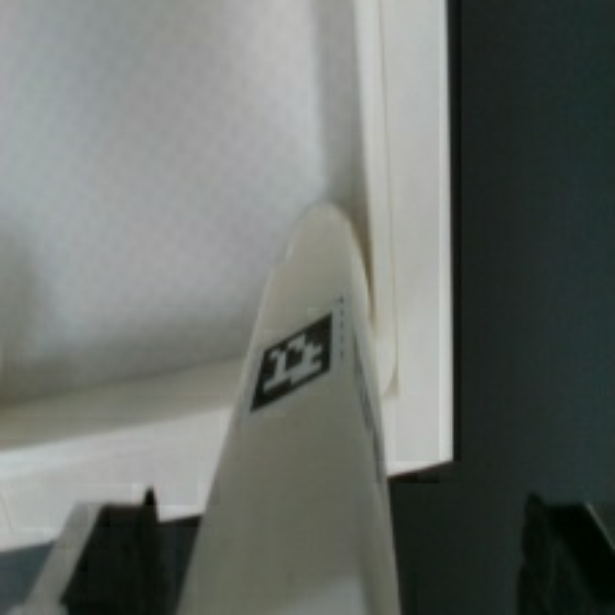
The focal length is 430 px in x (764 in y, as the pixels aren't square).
From where the picture was taken, the point at (358, 517) is about 7 cm away.
The scene depth at the point at (273, 89) is 18 cm.
Of the point at (141, 319) and the point at (196, 580), the more remote from the camera is the point at (141, 319).
The picture puts the point at (141, 437) at a depth of 18 cm.
Of the point at (75, 75) and the point at (539, 451), the lower depth value goes to the point at (75, 75).
